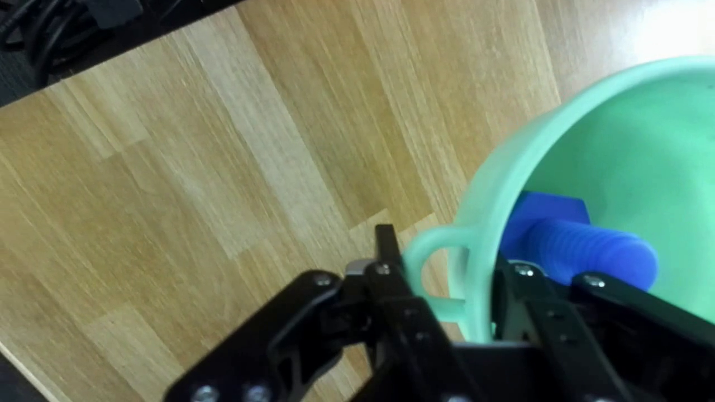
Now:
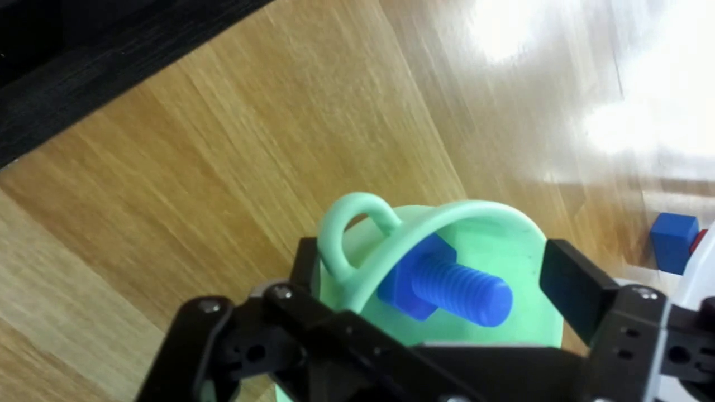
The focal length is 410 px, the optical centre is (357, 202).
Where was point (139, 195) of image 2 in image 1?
[310, 43]
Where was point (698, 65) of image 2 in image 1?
out of view
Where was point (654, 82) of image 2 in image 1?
out of view
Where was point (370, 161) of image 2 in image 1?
[482, 65]
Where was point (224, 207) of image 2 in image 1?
[363, 69]
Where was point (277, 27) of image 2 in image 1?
out of view
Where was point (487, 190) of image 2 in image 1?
hidden
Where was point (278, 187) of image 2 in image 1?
[404, 65]
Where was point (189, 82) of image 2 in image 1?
out of view
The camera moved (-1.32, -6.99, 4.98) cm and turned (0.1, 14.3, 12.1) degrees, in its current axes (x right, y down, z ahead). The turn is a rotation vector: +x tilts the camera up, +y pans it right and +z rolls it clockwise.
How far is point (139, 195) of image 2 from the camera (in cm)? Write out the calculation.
In image 1: (310, 43)
Lens distortion: small
Without the rotation = (310, 43) rotated by (-0.1, -14.3, -12.1) degrees = (166, 58)
Parallax in y = 58 - 195 = -137 px
Pixels from centre = 58 - 202 = -144 px
Depth = (focal length * move down - pixels from centre * move ahead) / parallax = (410 * (-6.99) - (-144) * 4.98) / (-137) = (-2865.9 - (-717.12)) / (-137) = -2148.78 / (-137) = 15.7 cm
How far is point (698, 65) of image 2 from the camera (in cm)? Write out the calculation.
In image 1: out of view, so can't triangulate
Depth by eye ~ 43.5 cm
